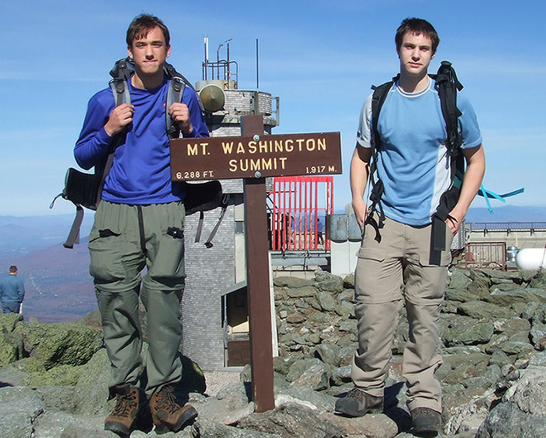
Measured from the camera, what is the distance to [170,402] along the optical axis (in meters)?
4.66

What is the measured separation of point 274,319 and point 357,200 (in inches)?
518

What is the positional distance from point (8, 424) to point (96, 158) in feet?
5.74

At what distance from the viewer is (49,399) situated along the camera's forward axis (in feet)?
19.8

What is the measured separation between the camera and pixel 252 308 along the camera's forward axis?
480cm

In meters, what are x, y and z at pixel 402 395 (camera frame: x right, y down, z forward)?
(0.94, 1.28, 5.43)

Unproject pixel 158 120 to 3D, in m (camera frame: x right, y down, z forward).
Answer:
(-0.72, -0.62, 4.71)

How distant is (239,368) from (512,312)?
10.6 meters

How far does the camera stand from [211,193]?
5.00 m

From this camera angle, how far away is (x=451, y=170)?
15.4 feet

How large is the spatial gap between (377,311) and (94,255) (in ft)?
5.84

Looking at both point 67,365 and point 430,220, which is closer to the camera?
point 430,220

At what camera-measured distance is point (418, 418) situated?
455 cm

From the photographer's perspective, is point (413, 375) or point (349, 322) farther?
point (349, 322)

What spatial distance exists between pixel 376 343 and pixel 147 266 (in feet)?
5.00

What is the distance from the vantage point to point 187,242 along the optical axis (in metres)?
22.9

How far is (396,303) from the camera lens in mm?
4652

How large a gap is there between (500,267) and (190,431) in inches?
828

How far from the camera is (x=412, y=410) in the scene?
463 cm

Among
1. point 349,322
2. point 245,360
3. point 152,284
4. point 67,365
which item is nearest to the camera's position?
point 152,284

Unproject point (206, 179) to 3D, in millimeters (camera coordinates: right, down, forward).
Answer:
(-423, -251, 4746)

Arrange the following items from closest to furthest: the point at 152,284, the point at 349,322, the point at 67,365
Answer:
the point at 152,284 < the point at 67,365 < the point at 349,322
